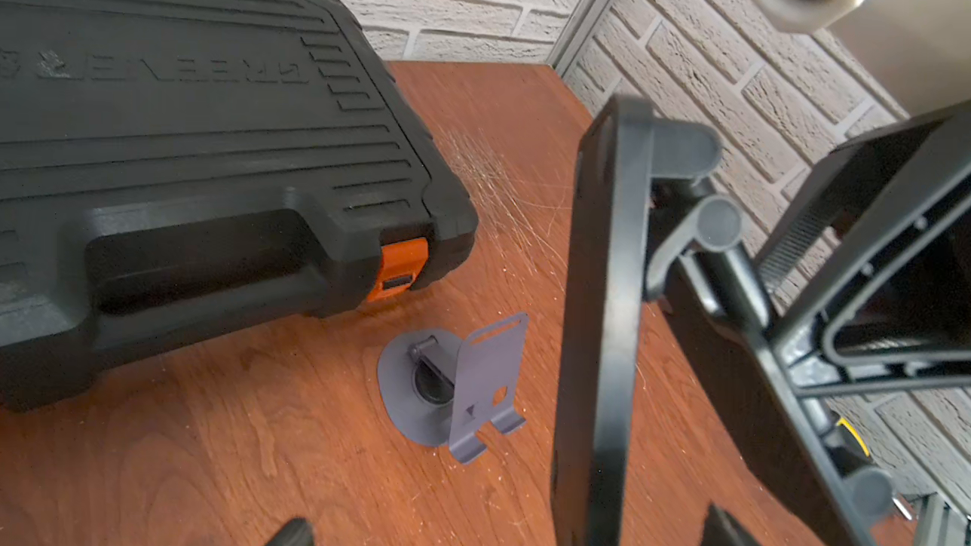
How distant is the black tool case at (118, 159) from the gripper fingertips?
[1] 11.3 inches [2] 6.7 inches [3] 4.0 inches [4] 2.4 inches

[1] 11.3 inches

